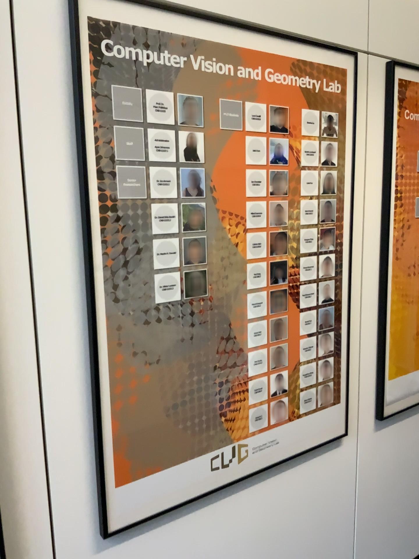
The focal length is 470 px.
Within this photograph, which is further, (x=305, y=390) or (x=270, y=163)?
(x=305, y=390)

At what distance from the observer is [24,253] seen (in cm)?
101

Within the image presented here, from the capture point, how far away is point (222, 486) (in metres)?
1.40

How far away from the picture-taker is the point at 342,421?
1.68m

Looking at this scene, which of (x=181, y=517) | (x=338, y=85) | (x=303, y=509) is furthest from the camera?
(x=303, y=509)

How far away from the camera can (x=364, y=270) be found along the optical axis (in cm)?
165

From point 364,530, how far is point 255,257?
1.28 m

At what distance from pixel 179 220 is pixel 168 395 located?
1.51 ft

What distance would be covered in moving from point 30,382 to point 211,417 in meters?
0.52

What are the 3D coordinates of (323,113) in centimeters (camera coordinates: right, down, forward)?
(35, -49, 144)

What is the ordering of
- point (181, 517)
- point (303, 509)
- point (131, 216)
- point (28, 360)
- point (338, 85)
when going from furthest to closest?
point (303, 509)
point (338, 85)
point (181, 517)
point (131, 216)
point (28, 360)

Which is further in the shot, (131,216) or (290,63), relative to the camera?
(290,63)

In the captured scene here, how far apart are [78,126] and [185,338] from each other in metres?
0.59

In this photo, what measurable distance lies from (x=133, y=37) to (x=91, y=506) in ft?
3.72

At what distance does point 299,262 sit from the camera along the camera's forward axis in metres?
1.45

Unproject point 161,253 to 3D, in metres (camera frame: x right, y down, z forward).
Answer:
(-0.12, -0.05, 1.18)

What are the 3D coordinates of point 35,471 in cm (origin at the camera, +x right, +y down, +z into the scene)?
(-40, 46, 108)

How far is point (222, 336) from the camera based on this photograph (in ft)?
4.34

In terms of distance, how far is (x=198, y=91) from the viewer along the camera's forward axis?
1188 millimetres

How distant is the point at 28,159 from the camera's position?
39.4 inches

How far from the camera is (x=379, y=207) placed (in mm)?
1669

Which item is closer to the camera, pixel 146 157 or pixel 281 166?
pixel 146 157

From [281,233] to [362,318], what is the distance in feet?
1.72
